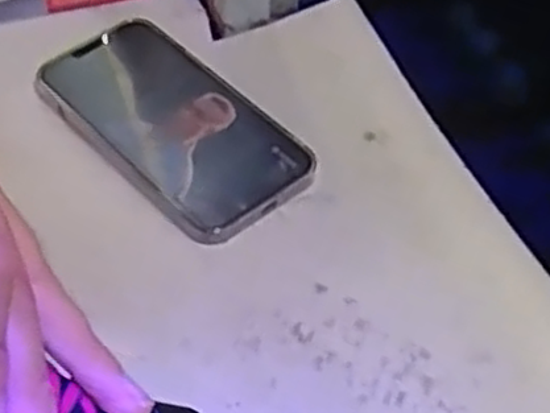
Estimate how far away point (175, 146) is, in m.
0.482
